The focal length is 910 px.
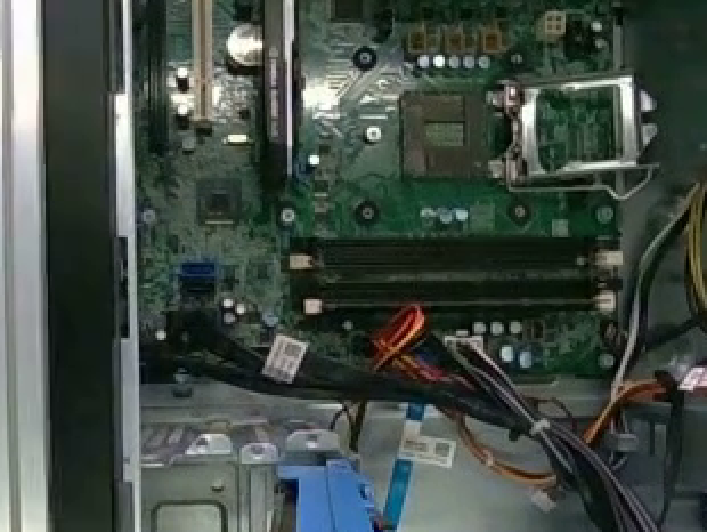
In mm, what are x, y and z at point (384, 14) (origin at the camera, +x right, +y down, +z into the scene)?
(14, -119, 450)

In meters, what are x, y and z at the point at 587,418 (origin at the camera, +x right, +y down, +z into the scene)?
(0.116, 0.077, 0.455)

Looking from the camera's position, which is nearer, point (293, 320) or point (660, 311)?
point (293, 320)

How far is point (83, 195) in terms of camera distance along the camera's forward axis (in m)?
0.27

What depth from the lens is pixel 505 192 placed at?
45.6 cm

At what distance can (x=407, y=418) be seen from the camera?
15.60 inches

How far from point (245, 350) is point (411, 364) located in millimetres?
74

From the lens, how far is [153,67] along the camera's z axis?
431mm

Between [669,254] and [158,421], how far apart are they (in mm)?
269

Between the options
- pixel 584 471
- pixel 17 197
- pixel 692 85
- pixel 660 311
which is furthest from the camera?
pixel 660 311

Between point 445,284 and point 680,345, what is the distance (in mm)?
129

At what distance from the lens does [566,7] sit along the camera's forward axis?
468 mm

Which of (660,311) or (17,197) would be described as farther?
(660,311)

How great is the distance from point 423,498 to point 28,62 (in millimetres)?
294

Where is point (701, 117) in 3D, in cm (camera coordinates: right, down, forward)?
(14.7, -6.2, 40.5)

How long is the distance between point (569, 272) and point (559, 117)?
0.08 m

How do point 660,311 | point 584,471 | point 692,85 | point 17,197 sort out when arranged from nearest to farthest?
1. point 584,471
2. point 692,85
3. point 17,197
4. point 660,311

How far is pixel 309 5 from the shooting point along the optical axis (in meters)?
0.45

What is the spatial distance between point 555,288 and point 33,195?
0.852 ft

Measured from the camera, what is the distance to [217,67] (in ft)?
1.43

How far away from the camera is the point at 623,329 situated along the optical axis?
46.0cm

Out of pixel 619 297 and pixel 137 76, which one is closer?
pixel 137 76

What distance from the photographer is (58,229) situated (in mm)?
270
